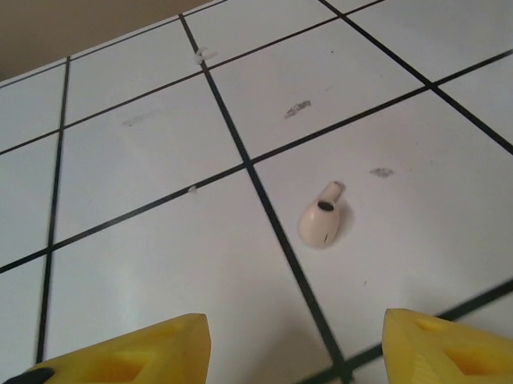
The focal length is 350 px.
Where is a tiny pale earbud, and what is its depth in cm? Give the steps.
Position in the image: (319, 222)
Opposite edges: (307, 208), (339, 219)
Apparent span = sqrt((339 - 307)**2 + (219 - 208)**2) = 34 px
Physical span ~ 1.3 cm
Distance = focal length * physical span / apparent span = 350 * 1.3 / 34 = 13.4 cm
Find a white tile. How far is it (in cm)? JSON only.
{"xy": [462, 218], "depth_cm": 12.9}
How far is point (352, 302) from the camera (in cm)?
11.8
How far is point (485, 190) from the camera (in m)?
0.135
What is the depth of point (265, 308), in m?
0.124
